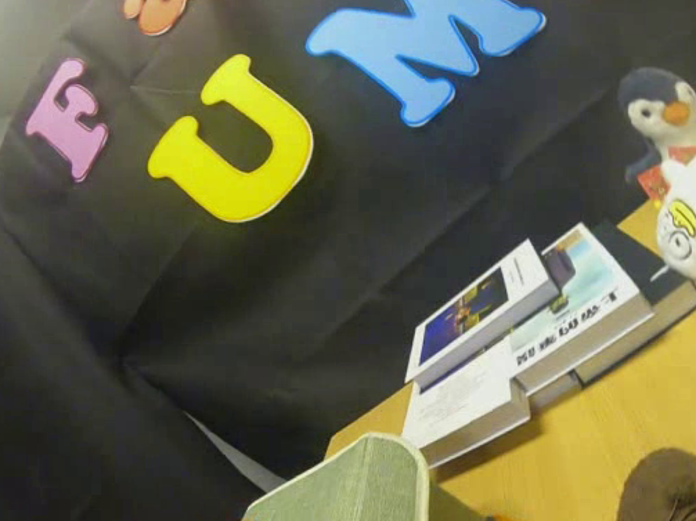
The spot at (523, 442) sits 43.1 cm from the camera.
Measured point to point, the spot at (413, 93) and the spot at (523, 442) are 67.0 cm apart.
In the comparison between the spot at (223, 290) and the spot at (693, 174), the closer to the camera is the spot at (693, 174).
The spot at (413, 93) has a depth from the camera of 76.6 cm.
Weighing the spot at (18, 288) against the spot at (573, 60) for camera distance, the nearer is the spot at (573, 60).
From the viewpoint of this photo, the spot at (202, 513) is 87.3 cm away.
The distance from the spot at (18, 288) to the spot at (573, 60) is 138.3 cm.
